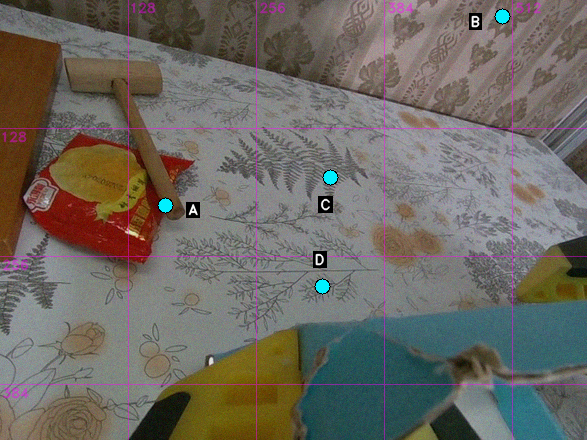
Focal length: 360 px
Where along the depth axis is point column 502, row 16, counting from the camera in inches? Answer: About 19.0 inches.
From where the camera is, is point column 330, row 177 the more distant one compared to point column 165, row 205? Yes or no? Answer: Yes.
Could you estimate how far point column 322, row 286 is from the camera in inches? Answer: About 10.1 inches.
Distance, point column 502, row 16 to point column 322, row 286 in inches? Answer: About 18.7 inches.
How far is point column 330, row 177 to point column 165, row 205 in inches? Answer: About 6.8 inches.
